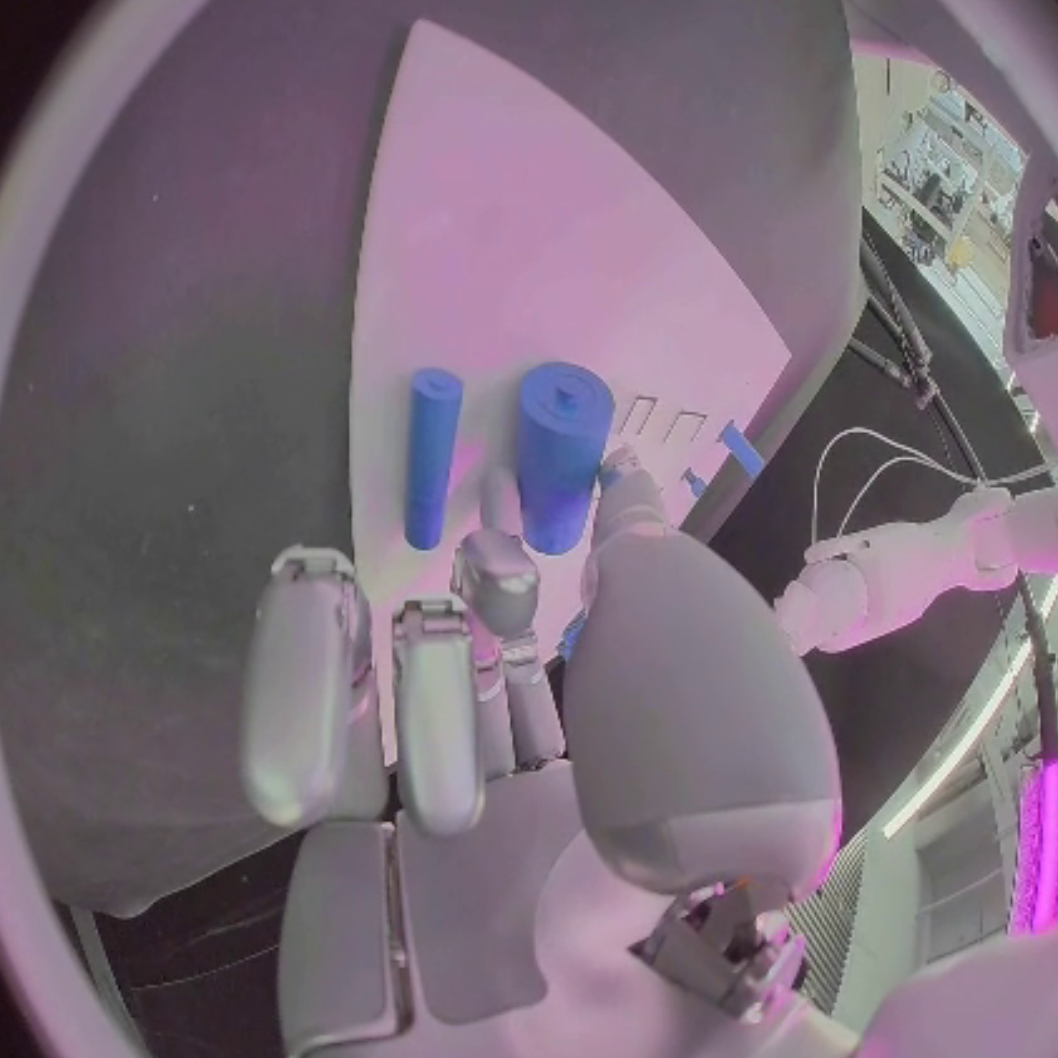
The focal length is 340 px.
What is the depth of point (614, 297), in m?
0.11
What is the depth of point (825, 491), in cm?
60.2
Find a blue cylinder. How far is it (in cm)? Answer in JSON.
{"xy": [433, 393], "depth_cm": 7.9}
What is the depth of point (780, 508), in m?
0.67
